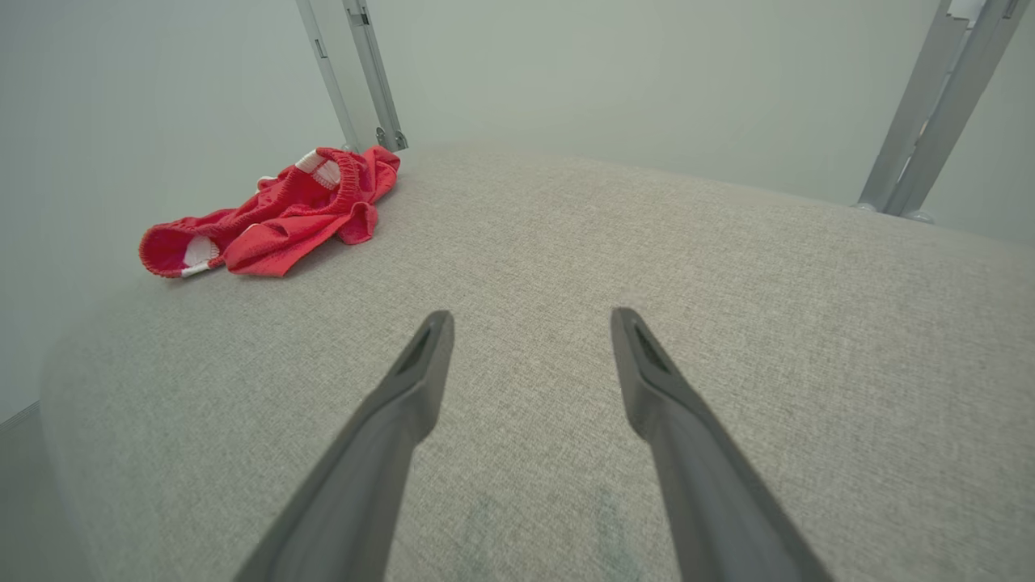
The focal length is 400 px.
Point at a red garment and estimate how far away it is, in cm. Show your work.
Position in the image: (310, 203)
Opposite edges: (168, 277), (397, 168)
Size in pixels = √((397 − 168)² + (277 − 168)²) = 254 px
Physical size ≈ 21.8 cm
Distance = focal length × physical size ÷ size in pixels = 400 × 21.8 ÷ 254 = 34.3 cm
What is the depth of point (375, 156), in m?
0.398
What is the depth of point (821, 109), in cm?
51.5
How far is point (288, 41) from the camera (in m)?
0.775
